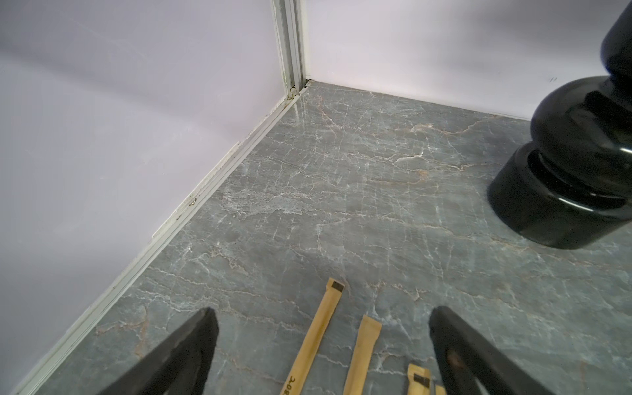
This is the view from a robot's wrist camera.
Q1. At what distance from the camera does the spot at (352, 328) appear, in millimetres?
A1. about 173 mm

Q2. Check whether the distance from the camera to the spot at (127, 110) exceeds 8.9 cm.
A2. yes

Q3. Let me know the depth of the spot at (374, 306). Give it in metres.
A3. about 0.182 m

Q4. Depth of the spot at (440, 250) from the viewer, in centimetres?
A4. about 20.8 cm

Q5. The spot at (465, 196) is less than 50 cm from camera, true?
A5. yes

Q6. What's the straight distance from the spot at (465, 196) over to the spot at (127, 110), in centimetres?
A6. about 36.1 cm

